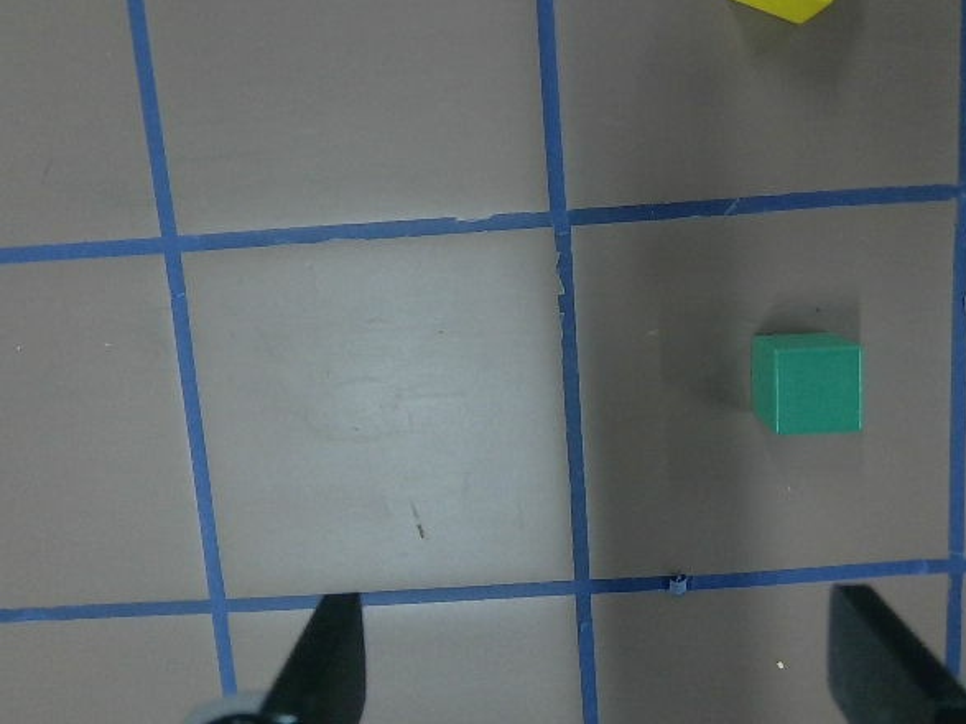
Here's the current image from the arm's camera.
Work out how the tool tip must move in its own frame to touch the green block. Answer in centimetres. Tell me briefly. Answer: Move 14 cm right, 1 cm up and 27 cm forward.
